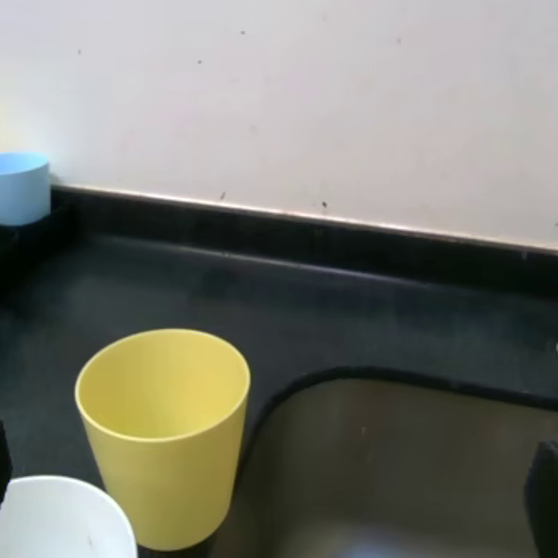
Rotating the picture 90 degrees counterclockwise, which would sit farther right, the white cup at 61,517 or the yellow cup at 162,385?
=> The white cup
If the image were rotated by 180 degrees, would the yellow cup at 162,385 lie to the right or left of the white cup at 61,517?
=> Left
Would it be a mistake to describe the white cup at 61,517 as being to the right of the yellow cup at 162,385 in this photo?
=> Yes
